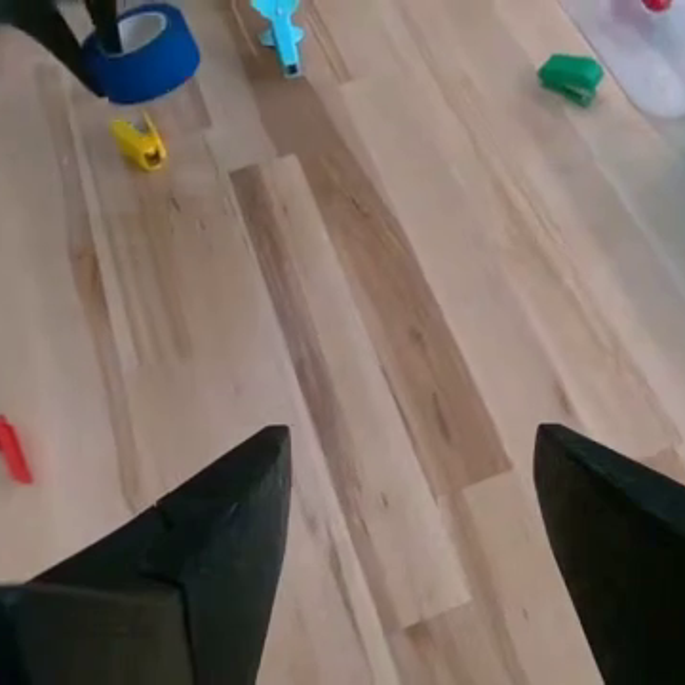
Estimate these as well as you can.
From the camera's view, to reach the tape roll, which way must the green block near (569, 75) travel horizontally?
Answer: left
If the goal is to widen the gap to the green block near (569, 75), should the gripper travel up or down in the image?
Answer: down
